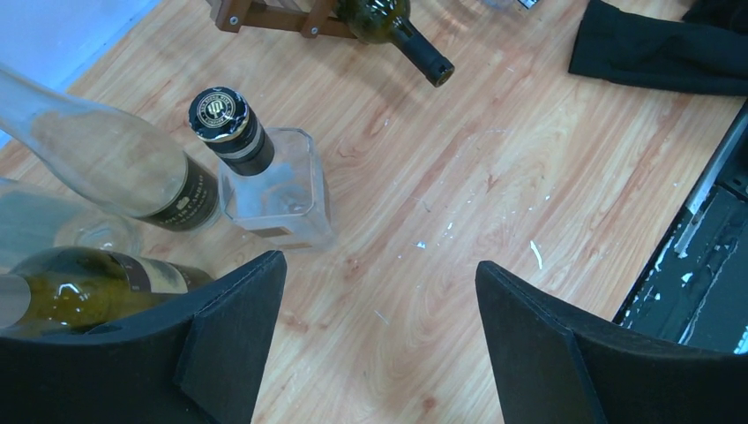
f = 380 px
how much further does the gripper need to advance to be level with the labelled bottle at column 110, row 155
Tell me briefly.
Close to 0.130 m.
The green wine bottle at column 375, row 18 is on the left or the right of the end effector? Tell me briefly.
Left, as far as I can tell.
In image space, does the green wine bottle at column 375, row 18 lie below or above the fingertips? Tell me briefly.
In the 2D image, the green wine bottle at column 375, row 18 is above the fingertips.
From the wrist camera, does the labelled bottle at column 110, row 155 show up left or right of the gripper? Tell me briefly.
Left for the labelled bottle at column 110, row 155.
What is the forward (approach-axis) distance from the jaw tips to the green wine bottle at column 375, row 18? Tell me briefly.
About 0.343 m, forward only.
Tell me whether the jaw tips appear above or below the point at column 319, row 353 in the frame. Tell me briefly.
In the frame, the jaw tips are above the point at column 319, row 353.
